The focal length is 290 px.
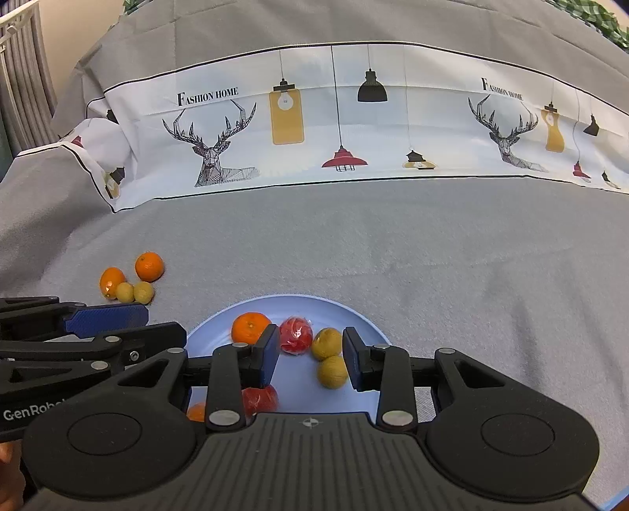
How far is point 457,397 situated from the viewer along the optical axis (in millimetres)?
60

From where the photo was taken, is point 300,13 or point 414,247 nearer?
point 414,247

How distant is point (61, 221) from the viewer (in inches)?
13.44

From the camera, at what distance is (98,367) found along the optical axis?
0.09m

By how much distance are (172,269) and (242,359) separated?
11.69 inches

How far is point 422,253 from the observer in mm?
333

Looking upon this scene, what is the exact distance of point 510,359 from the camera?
0.22m

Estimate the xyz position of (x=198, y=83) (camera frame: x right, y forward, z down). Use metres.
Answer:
(-0.227, 0.477, -0.362)

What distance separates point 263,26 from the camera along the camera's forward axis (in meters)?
0.42

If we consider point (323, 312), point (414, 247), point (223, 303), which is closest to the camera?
point (323, 312)

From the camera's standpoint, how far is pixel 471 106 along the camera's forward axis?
1.538 ft

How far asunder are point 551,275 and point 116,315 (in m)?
0.44

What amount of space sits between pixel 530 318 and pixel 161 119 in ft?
2.25

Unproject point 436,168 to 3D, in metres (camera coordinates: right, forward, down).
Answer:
(0.223, 0.474, -0.172)

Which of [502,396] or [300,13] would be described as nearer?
[502,396]

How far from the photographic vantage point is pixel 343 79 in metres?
0.47

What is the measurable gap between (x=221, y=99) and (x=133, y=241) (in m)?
0.32

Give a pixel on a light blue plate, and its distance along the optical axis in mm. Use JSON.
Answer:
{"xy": [298, 373], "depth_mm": 236}
